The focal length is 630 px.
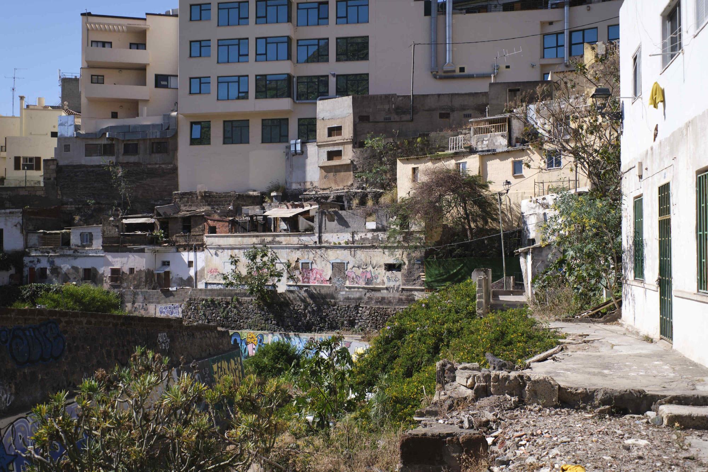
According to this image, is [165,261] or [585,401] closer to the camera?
[585,401]

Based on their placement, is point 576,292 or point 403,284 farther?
point 403,284

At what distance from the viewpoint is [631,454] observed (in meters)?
4.98

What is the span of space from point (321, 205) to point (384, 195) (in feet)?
11.9

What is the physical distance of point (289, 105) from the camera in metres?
42.9

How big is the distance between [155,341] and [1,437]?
4.87m

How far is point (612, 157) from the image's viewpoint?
16141 millimetres

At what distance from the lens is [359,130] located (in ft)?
131

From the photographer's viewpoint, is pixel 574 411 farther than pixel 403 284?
No

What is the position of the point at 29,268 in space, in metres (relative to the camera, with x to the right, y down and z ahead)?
(-19.53, 1.94, 38.16)

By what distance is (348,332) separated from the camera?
28.6m

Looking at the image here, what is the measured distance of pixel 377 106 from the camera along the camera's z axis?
39688 millimetres

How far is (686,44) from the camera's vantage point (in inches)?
322

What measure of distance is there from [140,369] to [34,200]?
43.6 m

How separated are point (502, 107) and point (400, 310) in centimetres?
1619

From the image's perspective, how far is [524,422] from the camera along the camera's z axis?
601 centimetres

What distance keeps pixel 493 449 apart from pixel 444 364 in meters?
2.63

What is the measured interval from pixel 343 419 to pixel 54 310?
5.53 meters

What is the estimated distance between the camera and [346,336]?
27.5 m

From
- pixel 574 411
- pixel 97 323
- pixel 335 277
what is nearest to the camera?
pixel 574 411

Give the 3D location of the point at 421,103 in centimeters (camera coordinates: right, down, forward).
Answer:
(423, -828, 3972)

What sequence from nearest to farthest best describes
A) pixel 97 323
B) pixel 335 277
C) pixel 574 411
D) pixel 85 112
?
1. pixel 574 411
2. pixel 97 323
3. pixel 335 277
4. pixel 85 112

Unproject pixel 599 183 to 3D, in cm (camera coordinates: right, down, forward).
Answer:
(630, -133, 1623)
